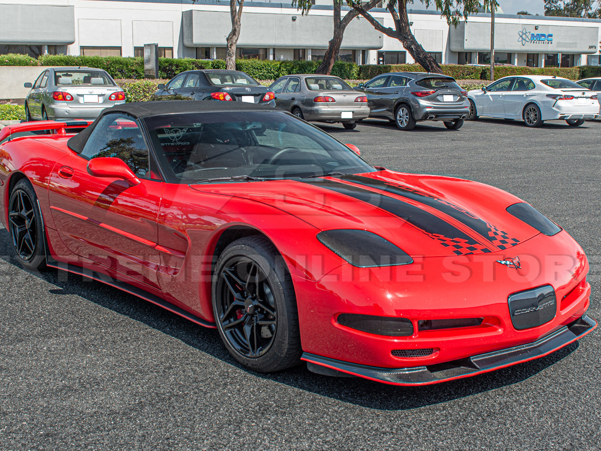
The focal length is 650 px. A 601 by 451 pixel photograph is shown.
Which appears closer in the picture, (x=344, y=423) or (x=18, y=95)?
(x=344, y=423)

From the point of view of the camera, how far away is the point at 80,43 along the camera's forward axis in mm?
47290

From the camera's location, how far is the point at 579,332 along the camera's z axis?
3.14 m

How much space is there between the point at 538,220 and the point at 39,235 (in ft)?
10.9

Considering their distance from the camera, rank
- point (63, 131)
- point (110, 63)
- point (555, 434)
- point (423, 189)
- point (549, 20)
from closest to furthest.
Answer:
point (555, 434)
point (423, 189)
point (63, 131)
point (110, 63)
point (549, 20)

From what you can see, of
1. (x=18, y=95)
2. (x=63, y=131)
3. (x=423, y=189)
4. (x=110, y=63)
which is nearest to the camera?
(x=423, y=189)

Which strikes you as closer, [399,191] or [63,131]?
[399,191]

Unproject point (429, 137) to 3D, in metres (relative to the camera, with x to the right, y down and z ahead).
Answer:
(3.11, -2.10, 15.60)

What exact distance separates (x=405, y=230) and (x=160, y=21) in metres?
49.8

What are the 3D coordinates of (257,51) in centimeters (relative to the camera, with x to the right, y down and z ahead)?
(-356, -1450, 5403)

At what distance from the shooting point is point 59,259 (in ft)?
14.7

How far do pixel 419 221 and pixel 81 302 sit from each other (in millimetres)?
2254

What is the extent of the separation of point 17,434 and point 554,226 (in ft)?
9.31

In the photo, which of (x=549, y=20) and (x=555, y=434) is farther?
(x=549, y=20)

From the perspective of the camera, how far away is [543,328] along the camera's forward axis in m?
2.87

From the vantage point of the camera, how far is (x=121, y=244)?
150 inches

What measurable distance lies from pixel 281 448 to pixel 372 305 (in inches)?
26.2

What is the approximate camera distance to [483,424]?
2.66 metres

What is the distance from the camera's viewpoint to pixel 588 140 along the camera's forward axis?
1516 cm

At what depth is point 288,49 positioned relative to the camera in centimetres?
5471

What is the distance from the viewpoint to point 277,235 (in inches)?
116

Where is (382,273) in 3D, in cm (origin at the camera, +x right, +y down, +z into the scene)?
(34, 20, 273)

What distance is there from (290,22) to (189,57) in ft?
28.3
